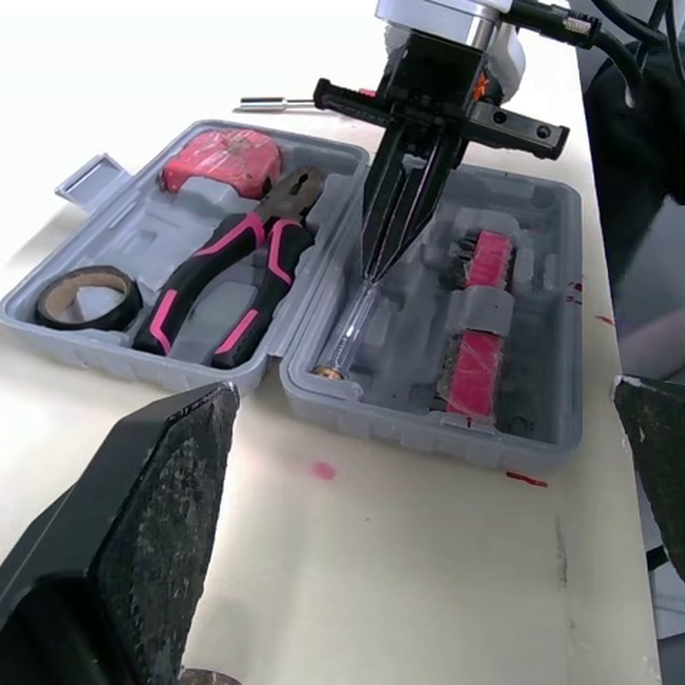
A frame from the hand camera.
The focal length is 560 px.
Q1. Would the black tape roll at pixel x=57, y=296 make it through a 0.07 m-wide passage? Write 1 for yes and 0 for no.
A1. 1

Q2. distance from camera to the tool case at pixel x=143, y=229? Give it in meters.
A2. 0.297

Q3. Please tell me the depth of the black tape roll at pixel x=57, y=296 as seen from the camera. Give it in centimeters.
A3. 25.1

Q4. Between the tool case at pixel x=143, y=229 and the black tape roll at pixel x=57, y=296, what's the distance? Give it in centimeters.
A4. 6.4

